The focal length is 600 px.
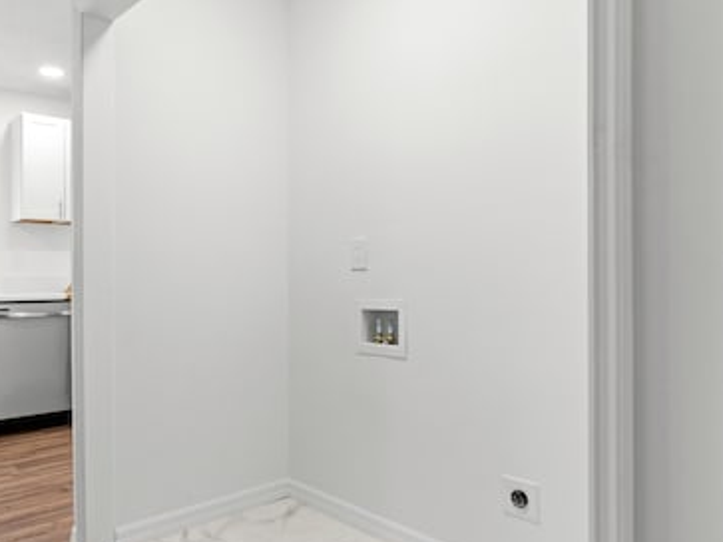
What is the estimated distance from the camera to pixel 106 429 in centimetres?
222

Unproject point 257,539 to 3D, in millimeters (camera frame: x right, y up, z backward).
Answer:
(-429, -1079, -2409)

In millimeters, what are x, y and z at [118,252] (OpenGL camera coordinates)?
(-976, 75, -2294)

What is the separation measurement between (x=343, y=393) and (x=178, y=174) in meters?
1.19

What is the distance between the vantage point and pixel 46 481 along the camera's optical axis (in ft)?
9.65

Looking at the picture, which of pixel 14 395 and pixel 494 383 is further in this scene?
pixel 14 395

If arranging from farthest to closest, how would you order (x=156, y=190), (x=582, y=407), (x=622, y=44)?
(x=156, y=190) → (x=582, y=407) → (x=622, y=44)

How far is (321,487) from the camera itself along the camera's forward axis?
9.02 feet

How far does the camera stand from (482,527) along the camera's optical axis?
2.17 m

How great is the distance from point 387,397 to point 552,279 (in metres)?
0.84

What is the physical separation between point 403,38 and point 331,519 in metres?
2.04

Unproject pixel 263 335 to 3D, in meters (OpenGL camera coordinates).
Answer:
(-0.47, -0.31, -2.82)

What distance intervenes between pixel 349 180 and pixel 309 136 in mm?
346

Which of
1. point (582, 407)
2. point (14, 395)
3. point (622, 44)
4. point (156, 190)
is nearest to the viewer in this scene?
point (622, 44)

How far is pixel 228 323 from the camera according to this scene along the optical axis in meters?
2.67

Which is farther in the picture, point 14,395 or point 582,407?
point 14,395

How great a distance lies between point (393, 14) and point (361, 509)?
6.67 feet

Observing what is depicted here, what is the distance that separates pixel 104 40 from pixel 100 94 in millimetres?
222

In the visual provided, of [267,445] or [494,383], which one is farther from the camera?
[267,445]

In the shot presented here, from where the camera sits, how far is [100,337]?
2.21 metres

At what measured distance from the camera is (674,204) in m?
0.82

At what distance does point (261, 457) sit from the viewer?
2.80 metres

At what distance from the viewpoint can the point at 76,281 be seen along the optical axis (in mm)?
2197
